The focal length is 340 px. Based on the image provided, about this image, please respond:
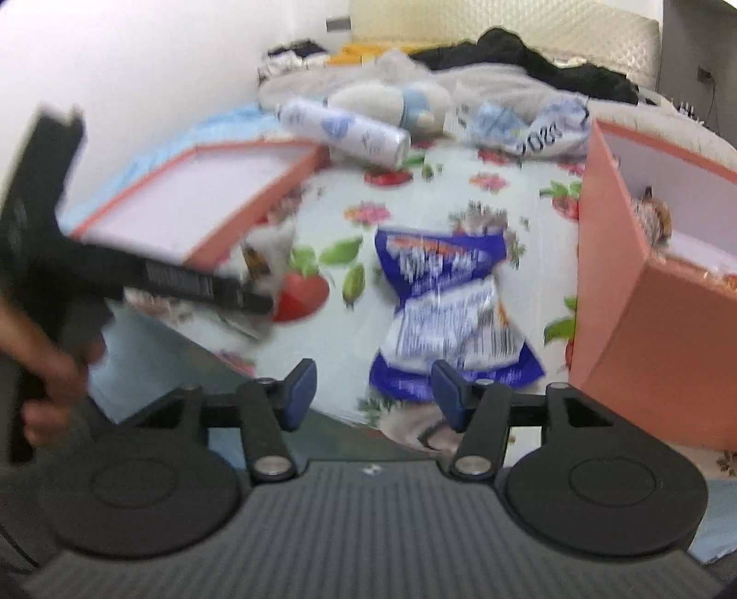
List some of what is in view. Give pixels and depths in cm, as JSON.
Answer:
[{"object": "orange box", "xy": [645, 295], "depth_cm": 11.0}, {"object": "blue snack bag", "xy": [449, 303], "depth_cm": 22.2}]

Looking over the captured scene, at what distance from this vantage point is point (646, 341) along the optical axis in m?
0.12

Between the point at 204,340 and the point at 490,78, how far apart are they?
72.7 centimetres

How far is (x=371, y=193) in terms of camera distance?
1.370 ft

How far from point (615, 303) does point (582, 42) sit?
6.388 ft

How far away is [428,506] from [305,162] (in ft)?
1.55

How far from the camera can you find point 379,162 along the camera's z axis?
0.46 m

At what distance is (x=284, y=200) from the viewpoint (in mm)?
425

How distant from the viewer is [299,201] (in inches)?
16.53

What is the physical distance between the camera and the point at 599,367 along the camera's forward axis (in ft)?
0.47

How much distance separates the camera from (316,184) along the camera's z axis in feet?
1.49

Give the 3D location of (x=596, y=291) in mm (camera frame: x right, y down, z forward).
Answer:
(144, 4, 188)

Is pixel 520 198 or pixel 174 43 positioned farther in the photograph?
pixel 174 43

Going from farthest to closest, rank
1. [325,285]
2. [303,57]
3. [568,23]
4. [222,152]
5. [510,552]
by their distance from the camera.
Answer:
[303,57], [568,23], [222,152], [325,285], [510,552]

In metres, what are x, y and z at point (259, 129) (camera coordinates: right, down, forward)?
(-0.279, -0.376, 0.733)

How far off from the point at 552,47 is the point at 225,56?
1737mm

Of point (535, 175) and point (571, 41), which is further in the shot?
point (571, 41)

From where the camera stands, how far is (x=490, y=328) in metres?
0.21
